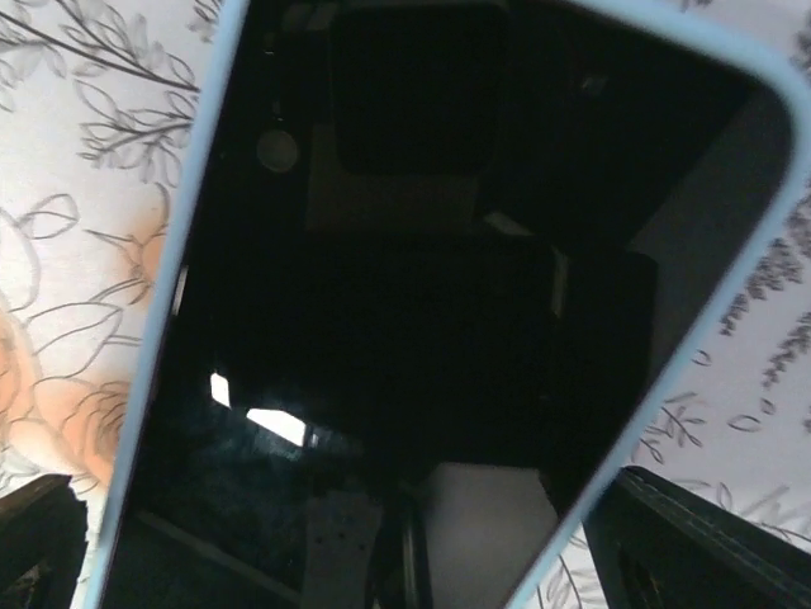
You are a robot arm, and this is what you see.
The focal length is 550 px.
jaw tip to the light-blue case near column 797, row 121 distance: 0.087 meters.
